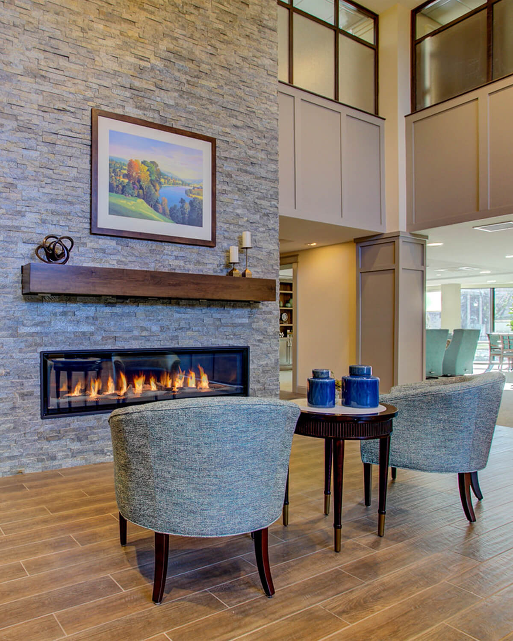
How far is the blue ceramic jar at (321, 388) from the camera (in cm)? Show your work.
Edge pixels: (321, 369), (321, 407)
Real size ~ 18.9 cm
Size in the image = 407 - 369 = 38 px
Focal length ~ 490 px
Depth = focal length * real size / size in the image = 490 * 18.9 / 38 = 243.7 cm
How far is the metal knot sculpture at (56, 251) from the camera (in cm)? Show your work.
Edge pixels: (35, 249), (72, 248)
Real size ~ 25.6 cm
Size in the image = sqrt((72 - 35)**2 + (249 - 248)**2) = 37 px
Depth = focal length * real size / size in the image = 490 * 25.6 / 37 = 339.0 cm
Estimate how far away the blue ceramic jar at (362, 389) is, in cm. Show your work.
Edge pixels: (359, 364), (359, 408)
Real size ~ 21.1 cm
Size in the image = 408 - 364 = 44 px
Depth = focal length * real size / size in the image = 490 * 21.1 / 44 = 235.0 cm
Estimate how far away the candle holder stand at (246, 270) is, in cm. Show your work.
Edge pixels: (244, 248), (247, 277)
Real size ~ 25.3 cm
Size in the image = sqrt((247 - 244)**2 + (277 - 248)**2) = 29 px
Depth = focal length * real size / size in the image = 490 * 25.3 / 29 = 427.5 cm
